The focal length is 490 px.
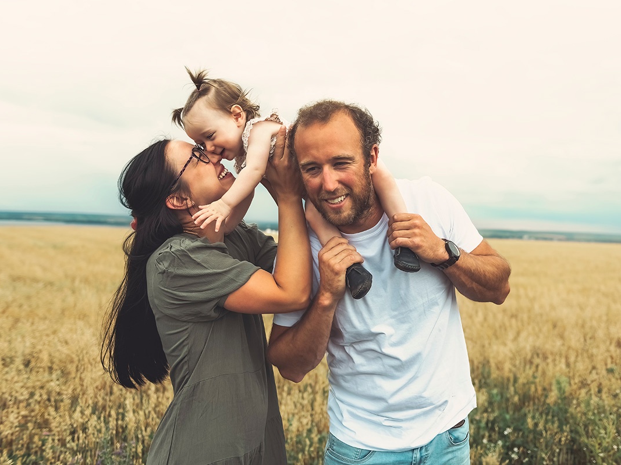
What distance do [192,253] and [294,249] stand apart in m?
0.50

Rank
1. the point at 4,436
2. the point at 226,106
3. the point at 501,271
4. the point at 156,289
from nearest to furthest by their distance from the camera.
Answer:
the point at 156,289, the point at 501,271, the point at 226,106, the point at 4,436

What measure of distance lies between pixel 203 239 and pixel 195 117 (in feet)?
4.52

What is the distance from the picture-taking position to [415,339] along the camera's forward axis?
243 cm

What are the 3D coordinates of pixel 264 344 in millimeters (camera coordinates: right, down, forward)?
(-253, 620, 2687)

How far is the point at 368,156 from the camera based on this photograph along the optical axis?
101 inches

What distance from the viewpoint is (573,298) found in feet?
35.1

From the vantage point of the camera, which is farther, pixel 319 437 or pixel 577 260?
pixel 577 260

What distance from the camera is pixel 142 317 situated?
8.62 ft

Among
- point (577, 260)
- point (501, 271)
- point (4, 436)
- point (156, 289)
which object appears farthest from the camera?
point (577, 260)

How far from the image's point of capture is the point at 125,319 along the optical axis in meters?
2.62

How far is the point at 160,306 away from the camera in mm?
2190

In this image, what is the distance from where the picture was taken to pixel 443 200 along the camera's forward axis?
8.60 ft

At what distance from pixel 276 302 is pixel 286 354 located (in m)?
0.41

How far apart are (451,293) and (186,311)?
1.40 metres

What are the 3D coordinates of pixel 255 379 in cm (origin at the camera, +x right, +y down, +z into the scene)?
(-26, 71, 236)

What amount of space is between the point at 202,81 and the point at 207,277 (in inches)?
75.5

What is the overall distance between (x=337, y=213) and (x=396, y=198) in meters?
0.35

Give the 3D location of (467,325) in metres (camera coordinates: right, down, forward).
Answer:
(2.52, 1.50, 7.84)

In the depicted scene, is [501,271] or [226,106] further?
[226,106]

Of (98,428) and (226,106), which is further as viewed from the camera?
(98,428)

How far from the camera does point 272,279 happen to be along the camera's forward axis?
7.57 feet

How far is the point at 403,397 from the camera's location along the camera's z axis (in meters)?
2.40
